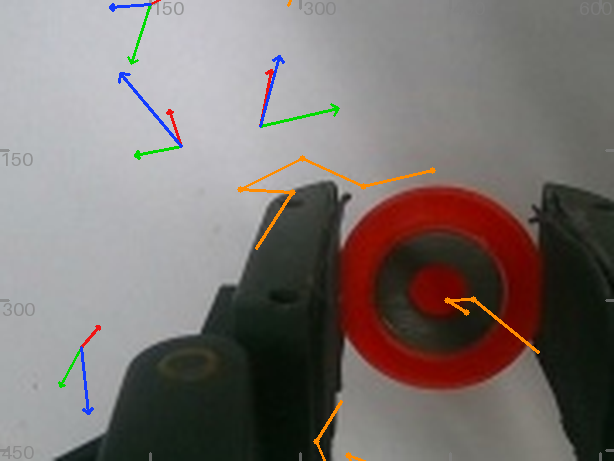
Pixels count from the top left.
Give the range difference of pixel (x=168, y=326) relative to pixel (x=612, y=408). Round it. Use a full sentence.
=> Behind pixel (x=612, y=408), at a greater camera distance, sits pixel (x=168, y=326), by 7 cm.
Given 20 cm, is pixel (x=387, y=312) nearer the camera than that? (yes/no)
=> yes
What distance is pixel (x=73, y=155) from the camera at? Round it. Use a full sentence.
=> In camera coordinates, pixel (x=73, y=155) has a depth of 15 cm.
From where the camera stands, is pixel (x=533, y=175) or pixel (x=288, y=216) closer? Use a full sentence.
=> Out of pixel (x=533, y=175) and pixel (x=288, y=216), closest to the camera is pixel (x=288, y=216).
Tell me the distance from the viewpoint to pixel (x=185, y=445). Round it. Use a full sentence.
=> From the viewpoint of this photo, pixel (x=185, y=445) is 6 cm away.
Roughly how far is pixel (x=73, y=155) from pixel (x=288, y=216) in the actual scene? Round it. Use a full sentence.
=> A straight line from pixel (x=73, y=155) to pixel (x=288, y=216) would be 7 cm long.
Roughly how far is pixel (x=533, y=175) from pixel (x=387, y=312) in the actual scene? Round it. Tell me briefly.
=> Straight-line distance, pixel (x=533, y=175) to pixel (x=387, y=312): 6 cm.
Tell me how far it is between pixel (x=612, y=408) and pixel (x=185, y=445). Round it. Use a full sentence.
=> Between pixel (x=612, y=408) and pixel (x=185, y=445), the distance is 4 cm.
